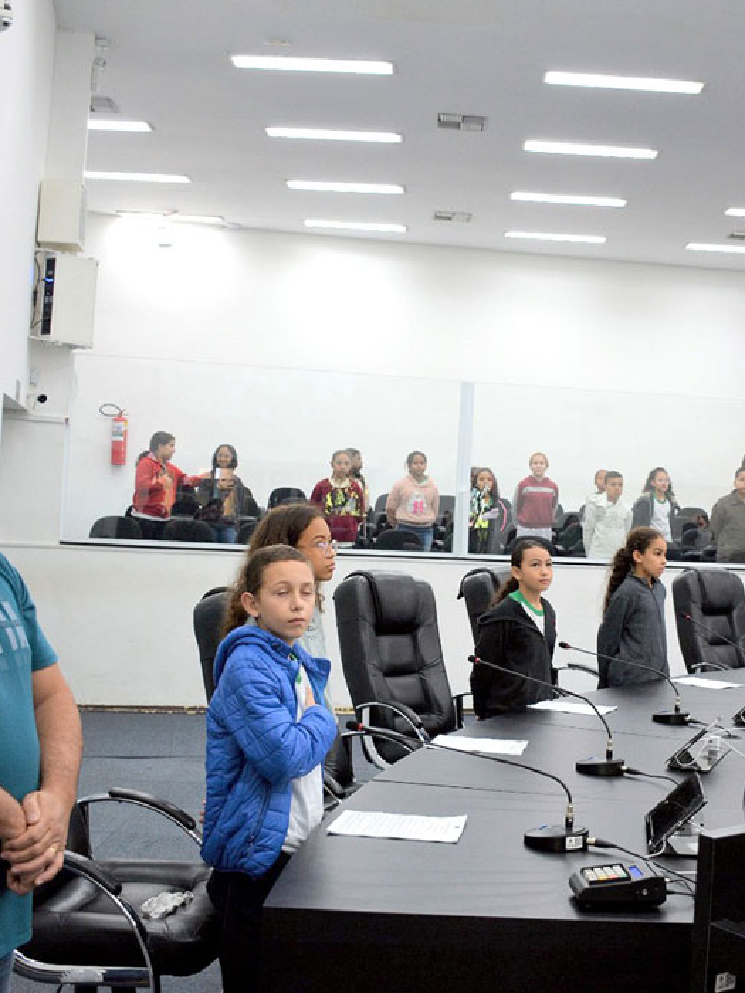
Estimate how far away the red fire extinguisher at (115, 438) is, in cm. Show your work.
Endpoints: (110, 403), (123, 465)
Physical size ≈ 40.1 cm
Size in the image = √((123 - 110)² + (465 - 403)²) = 63 px
Focal length ≈ 1090 px
Distance = focal length · physical size / size in the image = 1090 · 40.1 / 63 = 693.8 cm
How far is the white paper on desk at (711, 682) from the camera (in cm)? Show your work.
Endpoints: (673, 678), (739, 688)
Physical size ≈ 27.1 cm
Size in the image = √((739 - 673)² + (688 - 678)²) = 67 px
Distance = focal length · physical size / size in the image = 1090 · 27.1 / 67 = 440.9 cm
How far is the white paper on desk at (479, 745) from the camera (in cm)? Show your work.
Endpoints: (431, 741), (525, 749)
Physical size ≈ 25.4 cm
Size in the image = √((525 - 431)² + (749 - 741)²) = 94 px
Distance = focal length · physical size / size in the image = 1090 · 25.4 / 94 = 294.5 cm
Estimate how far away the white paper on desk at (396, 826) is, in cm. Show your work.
Endpoints: (329, 824), (463, 830)
Physical size ≈ 25.3 cm
Size in the image = √((463 - 329)² + (830 - 824)²) = 134 px
Distance = focal length · physical size / size in the image = 1090 · 25.3 / 134 = 205.8 cm
